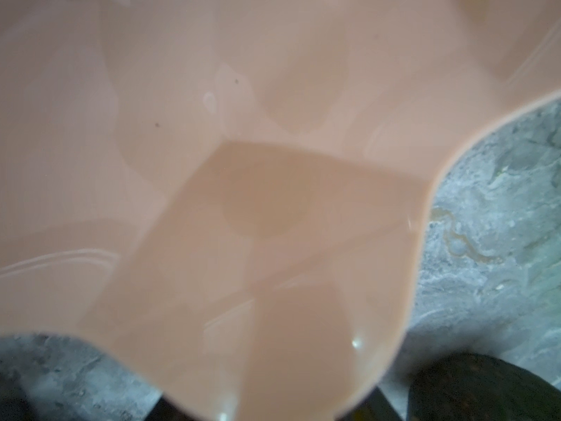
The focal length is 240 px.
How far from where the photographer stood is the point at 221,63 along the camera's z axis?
70mm

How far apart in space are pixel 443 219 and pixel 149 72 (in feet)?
0.44

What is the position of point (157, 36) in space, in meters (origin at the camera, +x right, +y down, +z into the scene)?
(-0.035, -0.046, 0.067)

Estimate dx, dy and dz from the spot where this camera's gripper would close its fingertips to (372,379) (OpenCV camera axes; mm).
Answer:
(45, 15, 11)

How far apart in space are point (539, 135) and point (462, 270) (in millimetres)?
68

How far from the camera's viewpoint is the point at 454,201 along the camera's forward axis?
116mm

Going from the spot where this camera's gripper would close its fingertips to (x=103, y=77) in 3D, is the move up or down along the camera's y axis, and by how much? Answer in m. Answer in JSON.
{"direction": "up", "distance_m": 0.090}

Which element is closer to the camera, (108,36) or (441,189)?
(108,36)

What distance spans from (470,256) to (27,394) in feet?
0.71

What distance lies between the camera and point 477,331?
144mm

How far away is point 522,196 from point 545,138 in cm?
2.7

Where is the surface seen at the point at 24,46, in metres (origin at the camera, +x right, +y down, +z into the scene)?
(-0.068, -0.041, 0.060)

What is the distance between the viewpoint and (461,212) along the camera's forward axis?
11.9cm

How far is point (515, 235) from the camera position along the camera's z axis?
0.429 feet

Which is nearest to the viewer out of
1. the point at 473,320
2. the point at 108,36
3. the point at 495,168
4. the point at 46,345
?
the point at 108,36

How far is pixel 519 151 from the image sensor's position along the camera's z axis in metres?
0.12

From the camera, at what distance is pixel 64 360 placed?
0.09 m

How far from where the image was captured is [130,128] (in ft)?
0.24

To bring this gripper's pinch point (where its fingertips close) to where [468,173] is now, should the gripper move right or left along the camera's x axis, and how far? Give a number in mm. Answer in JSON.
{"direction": "right", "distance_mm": 92}

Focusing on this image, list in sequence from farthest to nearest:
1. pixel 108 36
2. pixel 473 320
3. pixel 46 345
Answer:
pixel 473 320
pixel 46 345
pixel 108 36

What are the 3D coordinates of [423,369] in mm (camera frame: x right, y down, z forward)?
(84, 88, 142)

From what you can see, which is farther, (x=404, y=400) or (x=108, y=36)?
(x=404, y=400)

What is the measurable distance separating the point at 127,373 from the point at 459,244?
0.555 feet

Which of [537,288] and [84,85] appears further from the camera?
[537,288]

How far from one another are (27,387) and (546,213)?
10.22 inches

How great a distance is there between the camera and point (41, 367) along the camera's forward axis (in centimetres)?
9.2

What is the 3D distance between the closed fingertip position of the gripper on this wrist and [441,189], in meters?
0.10
